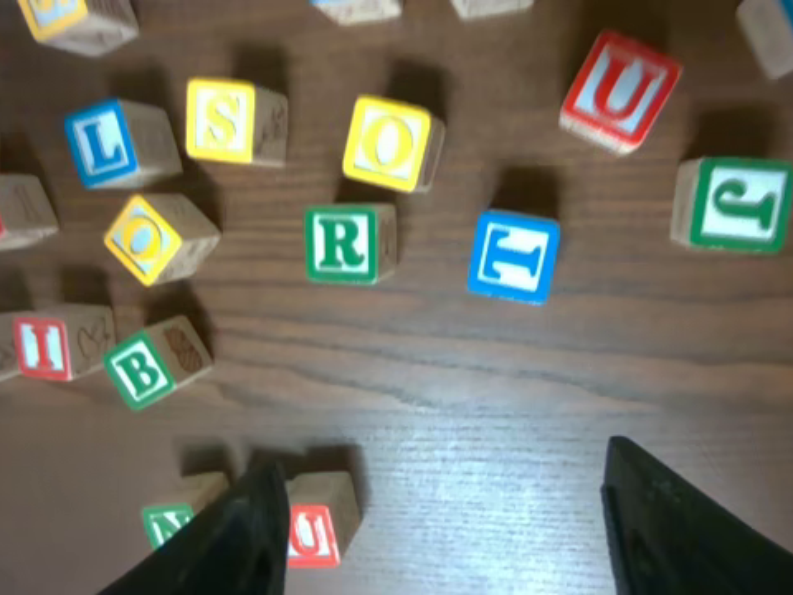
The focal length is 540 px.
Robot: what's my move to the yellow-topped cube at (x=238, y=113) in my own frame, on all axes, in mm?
76 left; 49 up; 149 forward

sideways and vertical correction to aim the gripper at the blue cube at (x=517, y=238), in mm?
32 right; 8 up

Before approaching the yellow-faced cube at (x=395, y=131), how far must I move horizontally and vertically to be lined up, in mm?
13 left; 44 up

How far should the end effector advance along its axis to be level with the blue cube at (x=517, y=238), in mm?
116

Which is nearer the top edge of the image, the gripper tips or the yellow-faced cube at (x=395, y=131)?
the yellow-faced cube at (x=395, y=131)

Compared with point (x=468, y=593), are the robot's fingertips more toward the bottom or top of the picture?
top

